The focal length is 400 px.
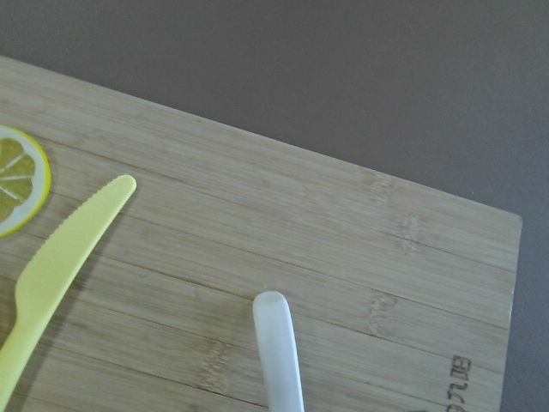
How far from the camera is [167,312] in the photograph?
0.629 feet

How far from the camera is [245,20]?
252 millimetres

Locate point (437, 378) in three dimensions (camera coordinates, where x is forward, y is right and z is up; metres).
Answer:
(0.199, 0.081, -0.085)

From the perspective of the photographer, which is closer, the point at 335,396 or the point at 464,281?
the point at 335,396

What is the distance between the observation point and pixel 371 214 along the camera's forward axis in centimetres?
21.7

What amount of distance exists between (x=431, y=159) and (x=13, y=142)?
230 millimetres

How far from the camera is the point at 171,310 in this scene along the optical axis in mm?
192

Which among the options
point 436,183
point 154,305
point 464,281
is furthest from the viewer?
point 436,183

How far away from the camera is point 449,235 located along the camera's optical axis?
0.219 metres

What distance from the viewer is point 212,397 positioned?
185 millimetres

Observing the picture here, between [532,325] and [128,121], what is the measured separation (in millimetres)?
249

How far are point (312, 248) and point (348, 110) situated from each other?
3.64 inches

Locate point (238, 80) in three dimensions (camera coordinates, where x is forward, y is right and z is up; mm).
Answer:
(241, -22, 77)

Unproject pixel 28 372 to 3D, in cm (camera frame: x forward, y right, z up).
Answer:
(17.8, -11.0, -7.4)

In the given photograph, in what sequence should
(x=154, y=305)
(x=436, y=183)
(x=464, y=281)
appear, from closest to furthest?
(x=154, y=305)
(x=464, y=281)
(x=436, y=183)

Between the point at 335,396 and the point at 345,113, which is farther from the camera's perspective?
the point at 345,113

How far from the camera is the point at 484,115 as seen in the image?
0.255 meters

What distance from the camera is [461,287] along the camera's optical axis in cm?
21.3

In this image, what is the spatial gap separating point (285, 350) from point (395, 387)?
2.33 inches

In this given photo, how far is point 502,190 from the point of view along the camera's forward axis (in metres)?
0.243

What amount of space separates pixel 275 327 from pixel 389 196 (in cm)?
9.5

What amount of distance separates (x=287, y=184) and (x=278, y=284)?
54mm
